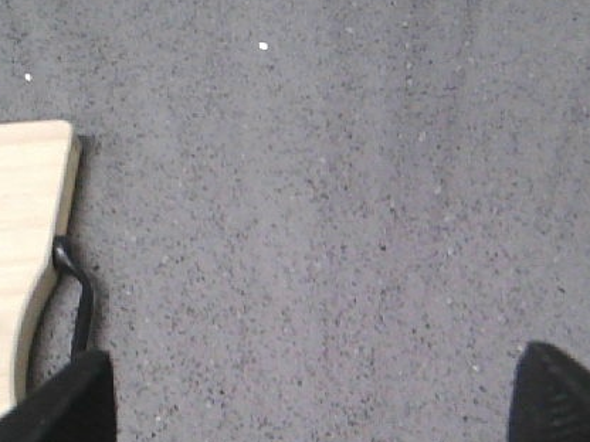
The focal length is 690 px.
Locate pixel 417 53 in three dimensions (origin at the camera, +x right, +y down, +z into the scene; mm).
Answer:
(81, -110, 452)

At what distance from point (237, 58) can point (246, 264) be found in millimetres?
166

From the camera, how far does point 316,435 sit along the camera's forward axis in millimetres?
298

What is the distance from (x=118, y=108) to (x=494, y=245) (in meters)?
0.241

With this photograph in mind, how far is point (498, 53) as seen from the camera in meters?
0.446

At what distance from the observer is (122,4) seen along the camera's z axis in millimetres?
503

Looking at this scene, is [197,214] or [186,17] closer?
[197,214]

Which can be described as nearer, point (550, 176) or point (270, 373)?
point (270, 373)

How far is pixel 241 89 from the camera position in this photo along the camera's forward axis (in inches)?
17.28

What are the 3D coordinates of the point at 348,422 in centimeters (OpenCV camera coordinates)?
(2.3, 8.7, 30.0)

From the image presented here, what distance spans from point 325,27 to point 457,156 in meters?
0.145

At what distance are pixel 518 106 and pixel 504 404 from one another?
0.630 feet

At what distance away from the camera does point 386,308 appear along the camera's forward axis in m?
0.334

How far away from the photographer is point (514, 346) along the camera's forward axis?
31.7cm

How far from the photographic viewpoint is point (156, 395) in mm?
314

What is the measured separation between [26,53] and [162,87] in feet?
0.337

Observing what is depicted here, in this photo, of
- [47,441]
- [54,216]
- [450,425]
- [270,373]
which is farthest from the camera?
[54,216]

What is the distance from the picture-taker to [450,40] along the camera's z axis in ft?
1.500

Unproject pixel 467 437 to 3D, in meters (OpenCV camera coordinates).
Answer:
(0.073, 0.091, 0.293)

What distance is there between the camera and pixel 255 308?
33.9 centimetres

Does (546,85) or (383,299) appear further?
(546,85)

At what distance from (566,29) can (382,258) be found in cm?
22.8

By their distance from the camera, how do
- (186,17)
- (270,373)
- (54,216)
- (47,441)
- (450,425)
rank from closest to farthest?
(47,441) → (450,425) → (270,373) → (54,216) → (186,17)
